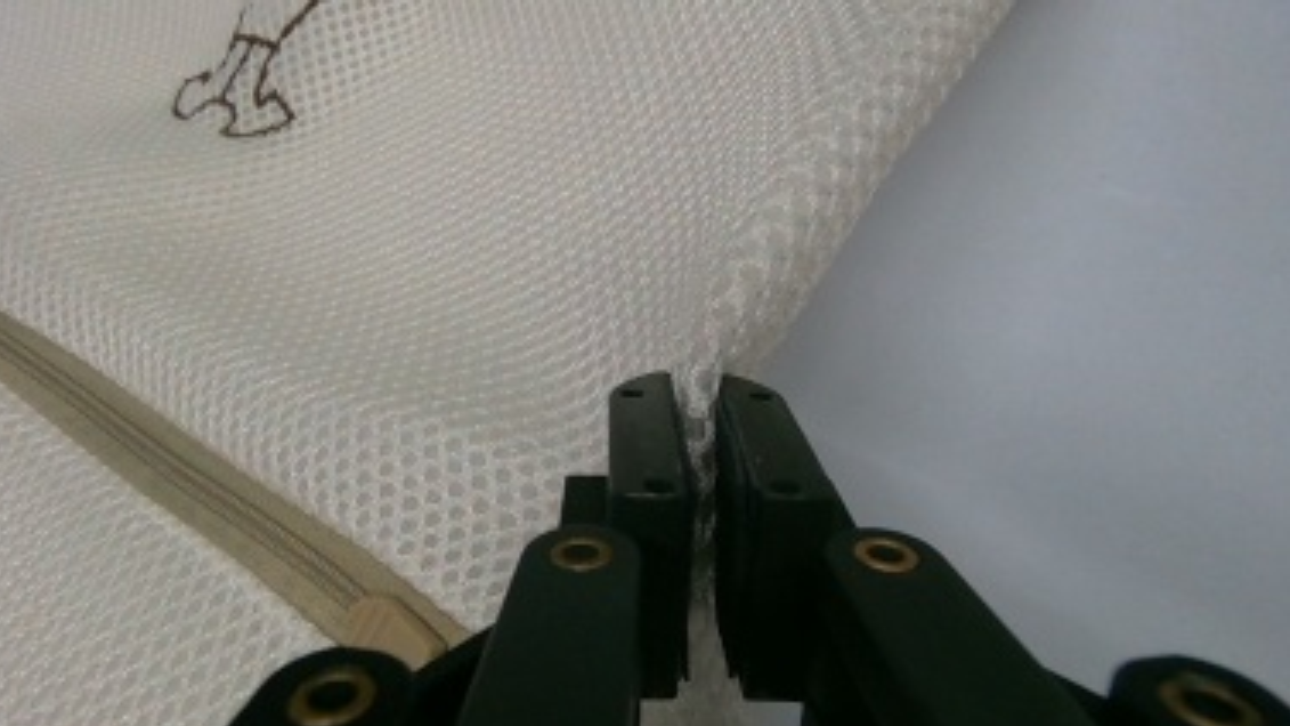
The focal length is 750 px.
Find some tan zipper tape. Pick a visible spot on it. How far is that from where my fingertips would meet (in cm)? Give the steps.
Where the fingertips would meet: at (683, 453), depth ~ 11.2 cm
Tan zipper tape: at (319, 573), depth ~ 11.9 cm
Forward = object depth - fingertip depth = 11.9 - 11.2 = 0.7 cm
Right of the fingertips ~ -5.8 cm
Down from the fingertips ~ 2.0 cm
Straight-line distance = sqrt(forward**2 + right**2 + down**2) = sqrt(0.7**2 + (-5.8)**2 + 2.0**2) = 6.2 cm
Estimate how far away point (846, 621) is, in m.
0.064
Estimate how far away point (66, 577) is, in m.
0.140
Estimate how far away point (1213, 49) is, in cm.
17.2
